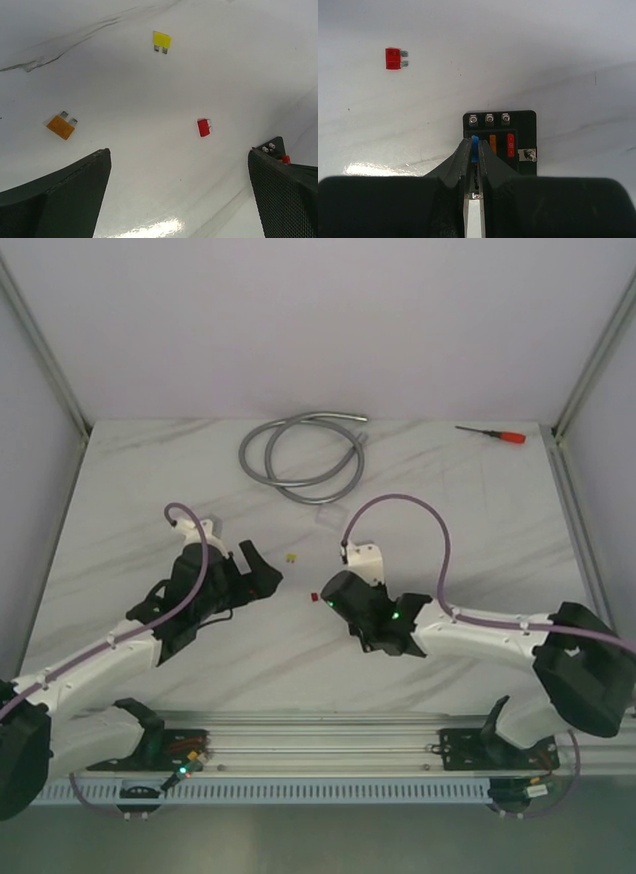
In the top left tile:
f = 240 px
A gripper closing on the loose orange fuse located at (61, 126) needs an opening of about 2.0cm.
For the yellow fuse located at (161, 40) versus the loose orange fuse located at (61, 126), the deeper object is the yellow fuse.
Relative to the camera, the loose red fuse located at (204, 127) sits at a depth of 27.9cm.
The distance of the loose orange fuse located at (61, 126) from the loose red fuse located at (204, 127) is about 14.8cm.
